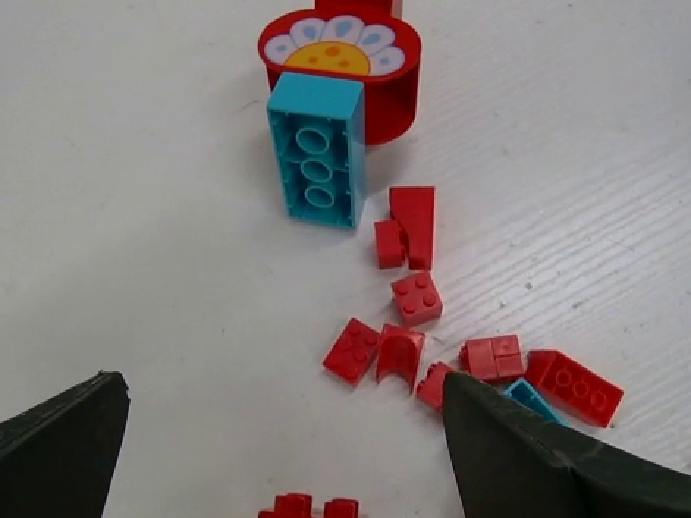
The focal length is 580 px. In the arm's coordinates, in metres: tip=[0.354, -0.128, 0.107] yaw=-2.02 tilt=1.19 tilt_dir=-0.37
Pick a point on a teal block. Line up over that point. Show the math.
Teal block: at (316, 112)
Going straight down, the gripper lands at: (335, 426)
Error right in the image: about 0.006 m (measured parallel to the ground, though from here the point appears left of the landing spot)
Error up in the image: about 0.101 m
Image right, in the arm's axes = (cos(yaw), sin(yaw)) = (cos(-2.02), sin(-2.02)) = (-0.434, -0.901)
Image up, in the arm's axes = (-sin(yaw), cos(yaw)) = (0.901, -0.434)
Move = error right * image right + error up * image up = 0.006 * (-0.434, -0.901) + 0.101 * (0.901, -0.434) = (0.088, -0.049) m
New position = tip + move = (0.354, -0.128) + (0.088, -0.049) = (0.442, -0.177) m
Distance to move = sqrt(0.088^2 + (-0.049)^2) = 0.101 m
Lined up before moving (within 0.02 m)? 0.101 >= 0.02, so no
